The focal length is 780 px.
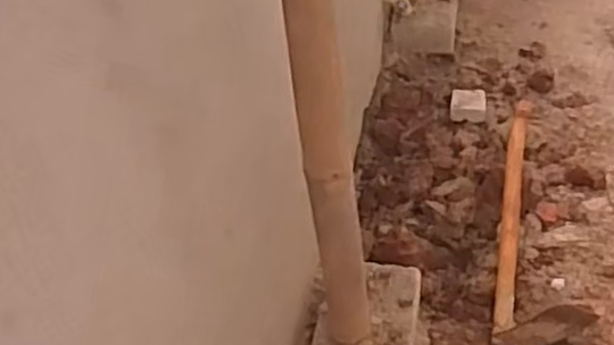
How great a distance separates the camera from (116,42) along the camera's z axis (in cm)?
82.3

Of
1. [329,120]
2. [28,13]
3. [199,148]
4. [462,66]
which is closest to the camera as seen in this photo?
[28,13]

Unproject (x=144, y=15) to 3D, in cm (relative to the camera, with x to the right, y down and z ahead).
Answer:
(-18.1, -17.6, 88.2)

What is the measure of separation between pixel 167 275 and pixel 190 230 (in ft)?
0.246

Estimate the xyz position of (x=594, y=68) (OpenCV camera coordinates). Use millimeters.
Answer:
(941, -341, 2508)

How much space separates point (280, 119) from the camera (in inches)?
50.55

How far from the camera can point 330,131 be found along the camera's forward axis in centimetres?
123.3

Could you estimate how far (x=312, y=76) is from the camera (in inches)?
45.71

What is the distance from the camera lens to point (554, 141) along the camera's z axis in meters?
2.200

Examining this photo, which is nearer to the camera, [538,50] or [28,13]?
[28,13]

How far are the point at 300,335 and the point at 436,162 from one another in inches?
29.18

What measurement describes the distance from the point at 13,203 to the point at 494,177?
60.29 inches

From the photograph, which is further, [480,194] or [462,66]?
[462,66]

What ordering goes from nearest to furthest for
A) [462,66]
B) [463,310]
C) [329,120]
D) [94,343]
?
[94,343] → [329,120] → [463,310] → [462,66]

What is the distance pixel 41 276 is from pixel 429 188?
58.78 inches

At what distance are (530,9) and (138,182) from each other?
2247 millimetres

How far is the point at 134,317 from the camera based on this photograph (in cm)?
92.6

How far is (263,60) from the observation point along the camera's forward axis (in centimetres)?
119.7

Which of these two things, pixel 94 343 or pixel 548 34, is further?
pixel 548 34

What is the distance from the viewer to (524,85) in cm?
238.8

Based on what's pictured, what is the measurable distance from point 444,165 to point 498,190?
0.686 feet

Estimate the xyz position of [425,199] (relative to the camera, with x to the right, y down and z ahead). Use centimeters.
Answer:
(32.1, 7.2, 208.1)

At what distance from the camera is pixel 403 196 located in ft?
6.823
